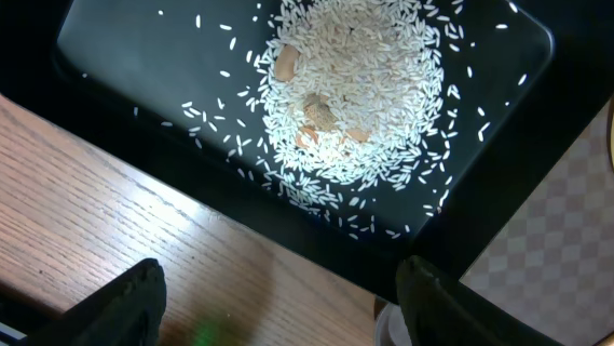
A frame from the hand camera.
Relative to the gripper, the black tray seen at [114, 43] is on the left.
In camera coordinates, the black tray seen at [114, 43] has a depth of 19.4 cm.
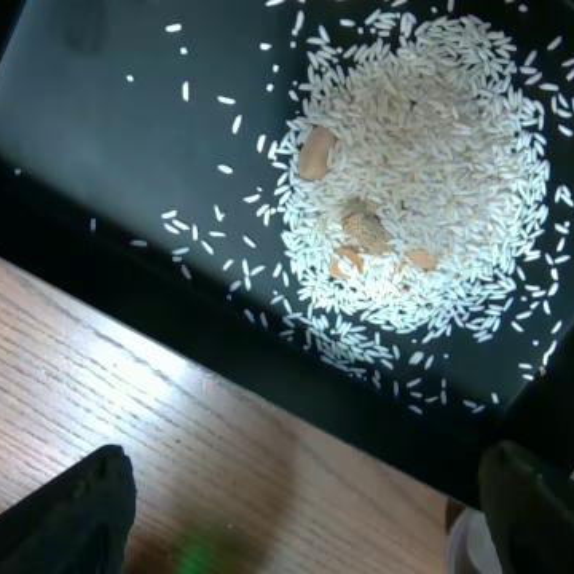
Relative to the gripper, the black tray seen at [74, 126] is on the left.
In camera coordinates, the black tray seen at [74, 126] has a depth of 19.4 cm.
